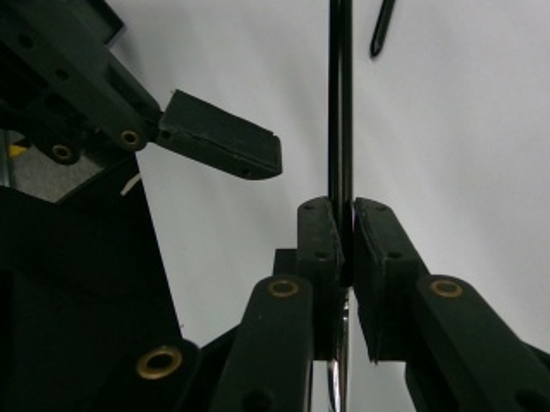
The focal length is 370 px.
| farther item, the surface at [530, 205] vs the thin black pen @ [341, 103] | The surface at [530, 205]. |
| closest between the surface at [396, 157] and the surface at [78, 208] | The surface at [396, 157]. |
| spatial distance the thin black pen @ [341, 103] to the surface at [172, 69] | 8 inches. |
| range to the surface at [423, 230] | 7 inches. |
